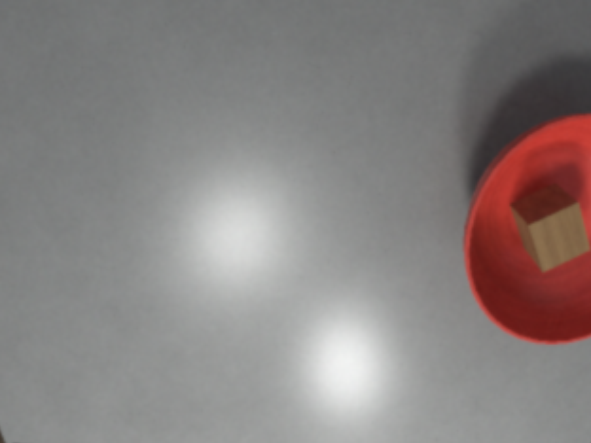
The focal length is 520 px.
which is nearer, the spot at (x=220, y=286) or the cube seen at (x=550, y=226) The cube seen at (x=550, y=226).
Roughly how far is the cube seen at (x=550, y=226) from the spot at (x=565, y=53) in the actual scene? About 0.137 metres.
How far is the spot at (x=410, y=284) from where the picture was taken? About 0.443 metres.
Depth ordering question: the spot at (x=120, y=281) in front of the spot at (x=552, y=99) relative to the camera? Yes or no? No.
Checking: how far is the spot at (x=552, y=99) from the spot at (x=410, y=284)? About 0.198 metres.
